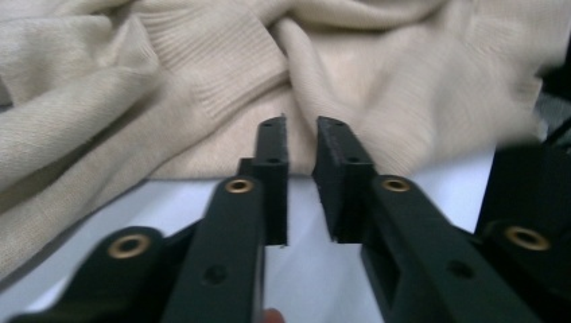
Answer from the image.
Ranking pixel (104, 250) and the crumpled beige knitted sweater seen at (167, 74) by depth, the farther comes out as the crumpled beige knitted sweater seen at (167, 74).
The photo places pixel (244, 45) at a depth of 0.18m.
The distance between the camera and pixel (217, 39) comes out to 0.18m.
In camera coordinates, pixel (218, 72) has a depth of 0.18m.
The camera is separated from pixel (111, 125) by 0.16m.
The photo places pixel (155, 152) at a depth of 0.16m.
